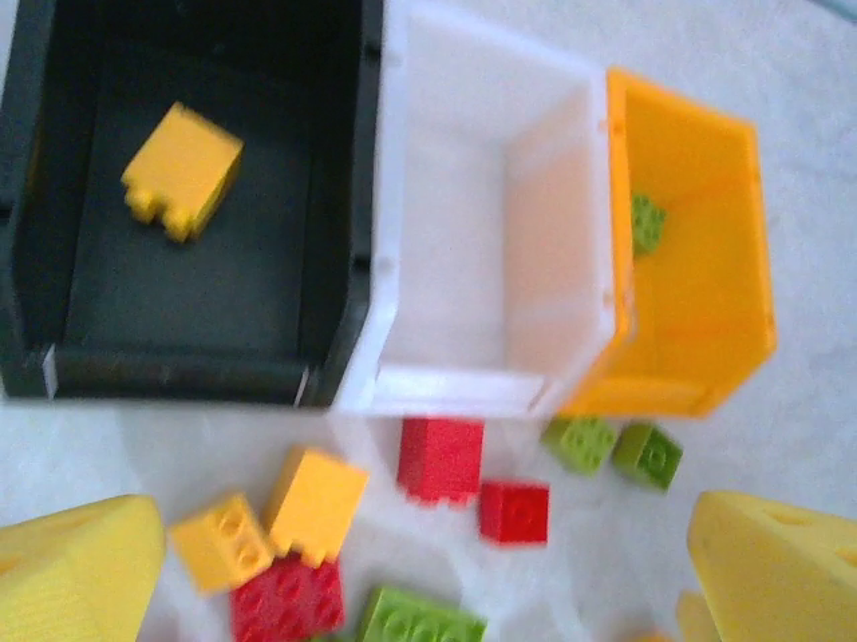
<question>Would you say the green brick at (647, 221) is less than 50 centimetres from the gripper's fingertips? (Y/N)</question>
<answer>Y</answer>
